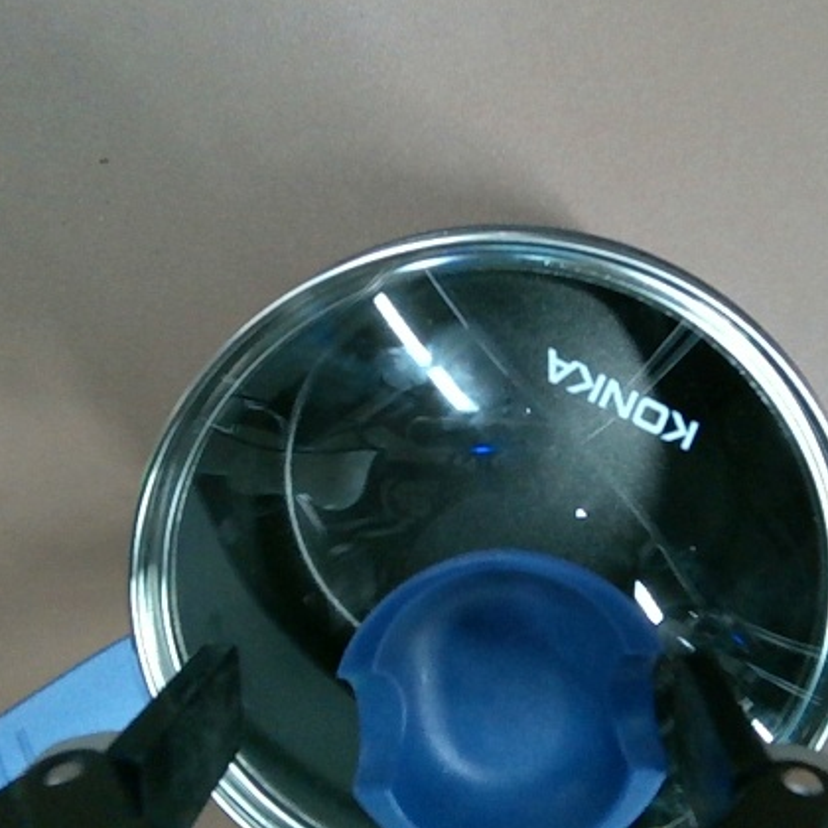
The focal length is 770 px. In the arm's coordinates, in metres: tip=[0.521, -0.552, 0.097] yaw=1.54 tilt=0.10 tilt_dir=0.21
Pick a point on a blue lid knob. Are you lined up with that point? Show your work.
Blue lid knob: at (501, 698)
Where the gripper would land: (458, 699)
Error right in the picture ≈ 0.009 m
Error up in the picture ≈ 0.008 m
Picture right, in the arm's axes = (cos(yaw), sin(yaw)) = (cos(1.54), sin(1.54)) = (0.031, 1.000)
Picture up, in the arm's axes = (-sin(yaw), cos(yaw)) = (-1.000, 0.031)
Move = error right × picture right + error up × picture up = 0.009 × (0.031, 1.000) + 0.008 × (-1.000, 0.031) = (-0.008, 0.009) m
New position = tip + move = (0.521, -0.552) + (-0.008, 0.009) = (0.513, -0.543) m
Length of the move = √((-0.008)² + 0.009²) = 0.012 m
Lined up (within 0.02 m)? 0.012 < 0.02, so yes
